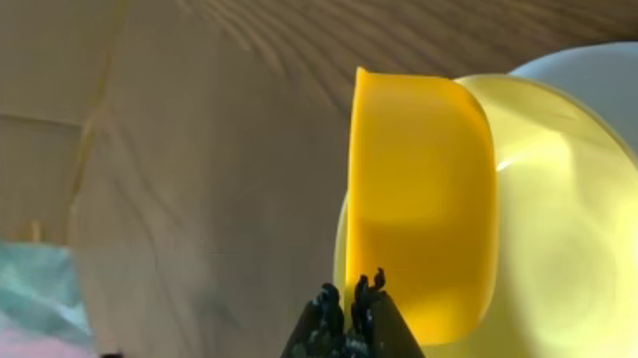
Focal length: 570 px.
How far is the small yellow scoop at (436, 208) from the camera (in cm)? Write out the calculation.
Physical size ≈ 3.0 cm
Edges: (349, 205), (495, 211)
Apparent size = √((495 − 349)² + (211 − 205)²) = 146 px
Distance = focal length × physical size ÷ apparent size = 570 × 3.0 ÷ 146 = 11.7 cm
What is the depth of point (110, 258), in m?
0.720
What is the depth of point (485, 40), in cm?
27.4
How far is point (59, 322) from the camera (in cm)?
100.1
